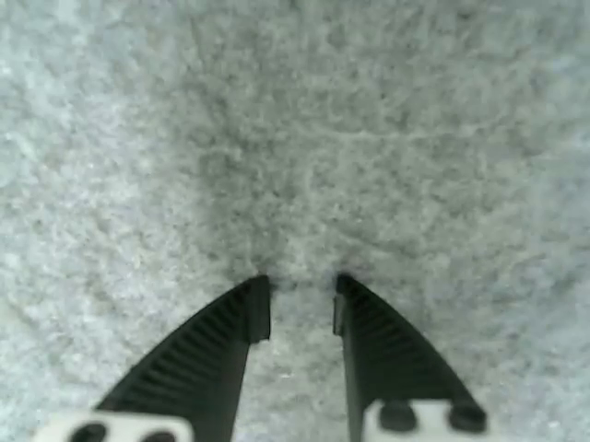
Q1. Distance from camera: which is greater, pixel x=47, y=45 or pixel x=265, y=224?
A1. pixel x=265, y=224

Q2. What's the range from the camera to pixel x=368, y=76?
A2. 0.091 metres

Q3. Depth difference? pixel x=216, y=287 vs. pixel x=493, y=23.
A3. 0.034 metres

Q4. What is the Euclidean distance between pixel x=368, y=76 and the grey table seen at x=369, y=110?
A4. 0.008 metres

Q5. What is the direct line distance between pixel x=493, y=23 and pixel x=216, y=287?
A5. 0.094 metres

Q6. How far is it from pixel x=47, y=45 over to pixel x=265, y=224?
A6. 0.062 metres

